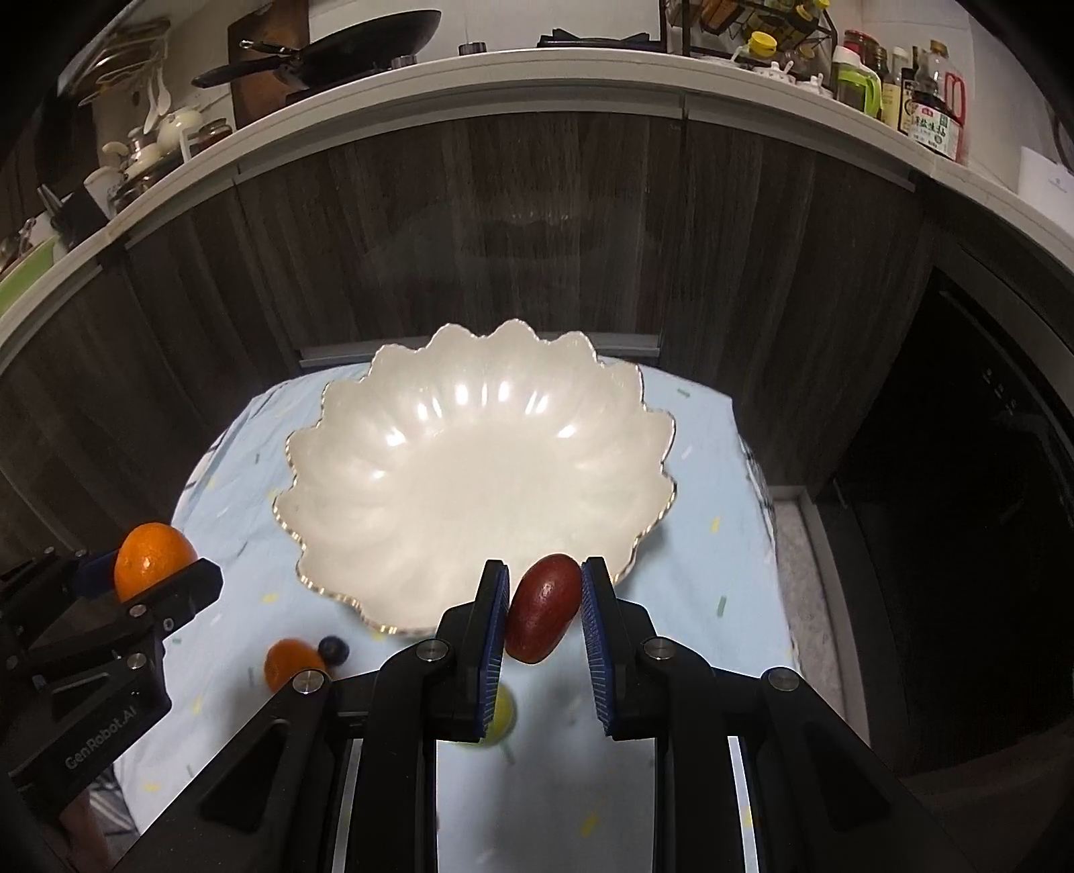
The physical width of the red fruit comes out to 1.7 cm.
